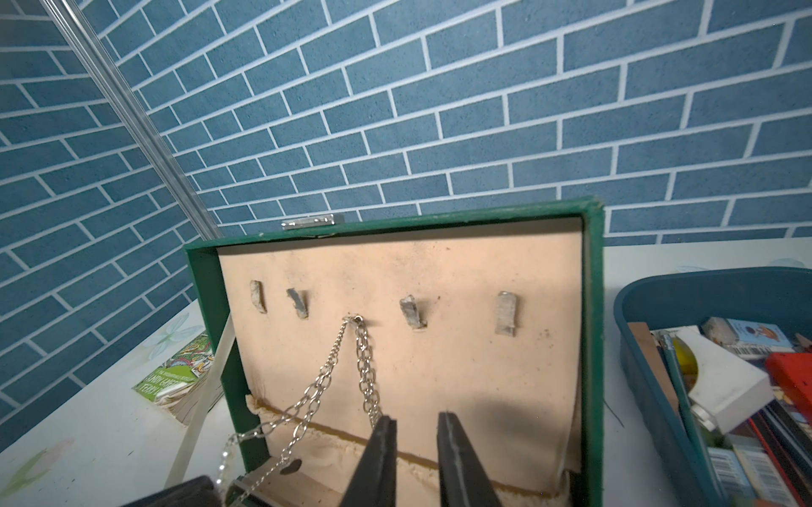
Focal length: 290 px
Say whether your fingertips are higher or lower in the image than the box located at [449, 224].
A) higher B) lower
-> B
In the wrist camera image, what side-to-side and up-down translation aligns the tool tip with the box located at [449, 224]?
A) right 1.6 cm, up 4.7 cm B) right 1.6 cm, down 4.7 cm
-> A
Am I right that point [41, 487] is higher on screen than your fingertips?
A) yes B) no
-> B
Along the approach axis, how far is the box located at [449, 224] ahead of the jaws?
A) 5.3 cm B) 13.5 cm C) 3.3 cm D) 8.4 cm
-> A
